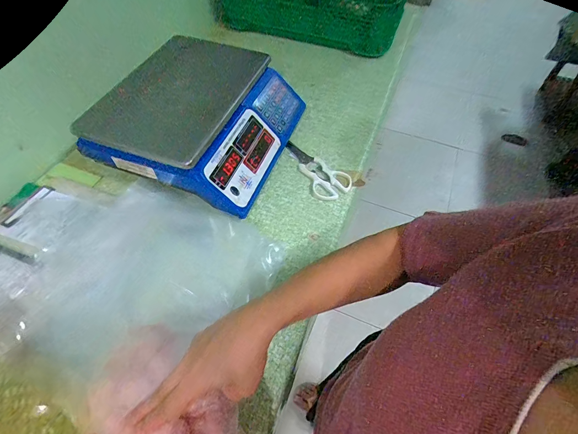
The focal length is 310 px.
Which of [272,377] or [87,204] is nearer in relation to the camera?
[272,377]

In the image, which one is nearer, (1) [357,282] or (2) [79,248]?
(1) [357,282]

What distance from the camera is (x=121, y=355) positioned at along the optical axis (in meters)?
0.369

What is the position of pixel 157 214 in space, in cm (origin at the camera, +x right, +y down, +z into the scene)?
(-22.9, -0.4, 53.6)

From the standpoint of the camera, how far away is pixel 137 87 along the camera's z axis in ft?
1.922

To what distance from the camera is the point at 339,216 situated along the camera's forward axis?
0.583 m

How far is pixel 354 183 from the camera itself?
63.0 centimetres

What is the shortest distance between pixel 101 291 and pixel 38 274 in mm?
107

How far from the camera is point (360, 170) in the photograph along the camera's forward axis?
65.6 cm

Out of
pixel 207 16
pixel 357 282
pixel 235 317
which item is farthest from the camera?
pixel 207 16

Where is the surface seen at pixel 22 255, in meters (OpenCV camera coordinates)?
(-0.427, 0.062, 0.494)

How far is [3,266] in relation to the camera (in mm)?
488

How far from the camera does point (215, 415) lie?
31.0 centimetres

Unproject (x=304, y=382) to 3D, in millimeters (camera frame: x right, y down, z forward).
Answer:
(60, 629, 1170)

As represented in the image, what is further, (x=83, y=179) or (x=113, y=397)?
(x=83, y=179)

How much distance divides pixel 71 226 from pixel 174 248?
198mm

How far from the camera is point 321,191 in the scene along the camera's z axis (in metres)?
0.612

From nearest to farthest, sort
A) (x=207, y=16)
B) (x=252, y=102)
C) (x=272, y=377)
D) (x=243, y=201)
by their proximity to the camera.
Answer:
(x=272, y=377), (x=243, y=201), (x=252, y=102), (x=207, y=16)

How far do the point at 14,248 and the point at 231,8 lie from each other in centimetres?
89.5

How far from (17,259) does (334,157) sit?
59.5 centimetres

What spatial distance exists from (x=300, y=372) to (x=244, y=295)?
0.889 m

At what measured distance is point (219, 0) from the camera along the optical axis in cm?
97.7

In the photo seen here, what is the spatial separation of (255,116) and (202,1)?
2.134ft
